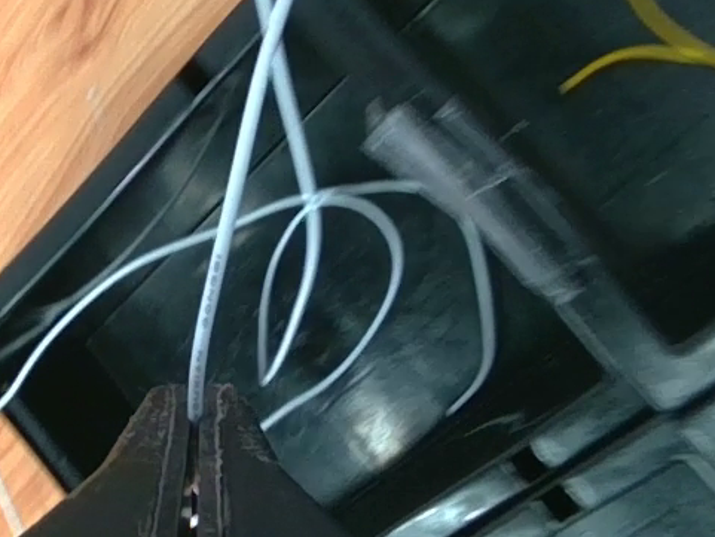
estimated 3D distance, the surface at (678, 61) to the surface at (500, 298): 3.0in.
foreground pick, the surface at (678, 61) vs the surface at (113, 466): The surface at (113, 466).
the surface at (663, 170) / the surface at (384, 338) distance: 3.5in.
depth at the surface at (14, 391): 11.2in.
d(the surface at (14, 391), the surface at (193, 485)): 8.1in.
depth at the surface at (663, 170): 10.4in.
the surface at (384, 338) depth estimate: 11.5in.
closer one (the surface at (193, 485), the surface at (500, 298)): The surface at (193, 485).
